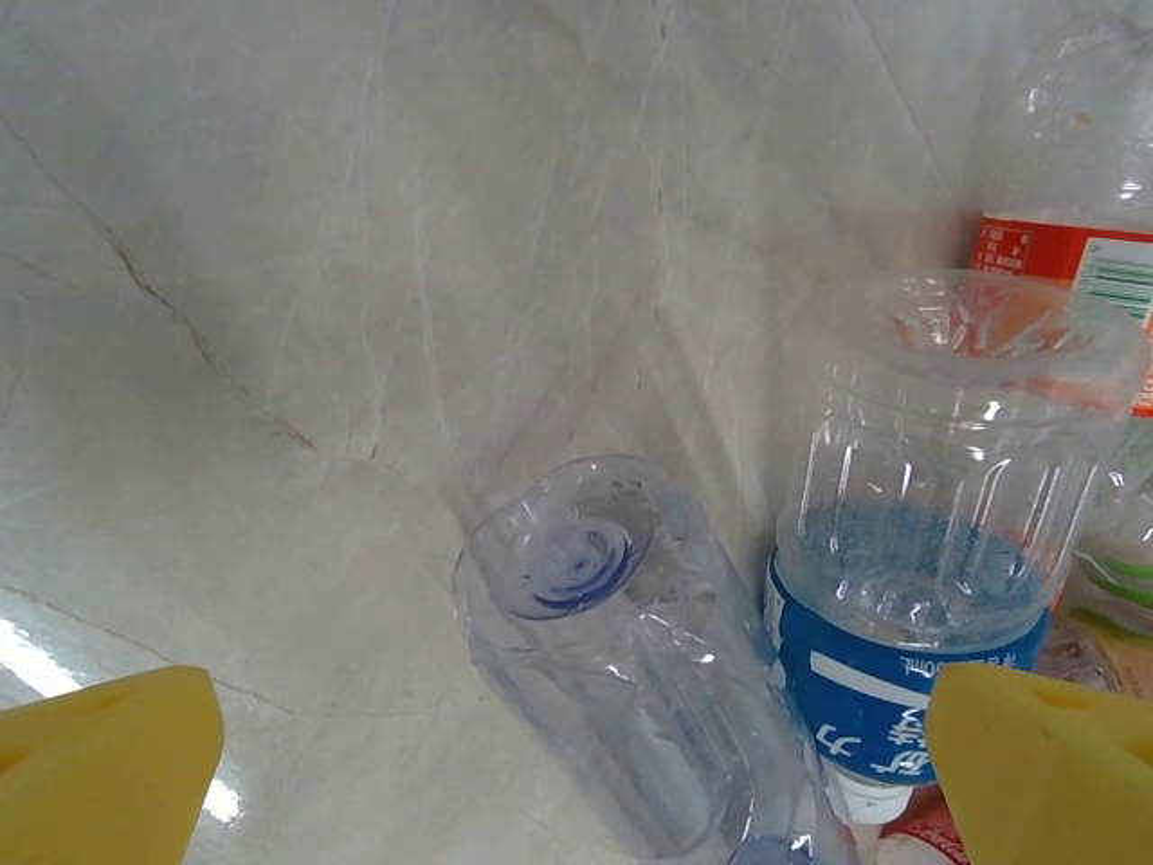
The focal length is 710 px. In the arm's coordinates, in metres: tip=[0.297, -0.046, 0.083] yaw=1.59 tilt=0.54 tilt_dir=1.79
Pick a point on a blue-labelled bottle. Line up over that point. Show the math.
Blue-labelled bottle: pixel (966, 397)
Where the gripper would land: (409, 511)
Offset right in the picture ~ 0.094 m
Offset up in the picture ~ 0.025 m
Picture right, in the arm's axes = (cos(yaw), sin(yaw)) = (cos(1.59), sin(1.59)) = (-0.019, 1.000)
Picture up, in the arm's axes = (-sin(yaw), cos(yaw)) = (-1.000, -0.019)
Move = offset right * picture right + offset up * picture up = 0.094 * (-0.019, 1.000) + 0.025 * (-1.000, -0.019) = (-0.027, 0.094) m
New position = tip + move = (0.297, -0.046) + (-0.027, 0.094) = (0.270, 0.048) m
Length of the move = sqrt((-0.027)**2 + 0.094**2) = 0.098 m
Lined up to begin with (within 0.02 m)? 0.098 >= 0.02, so no
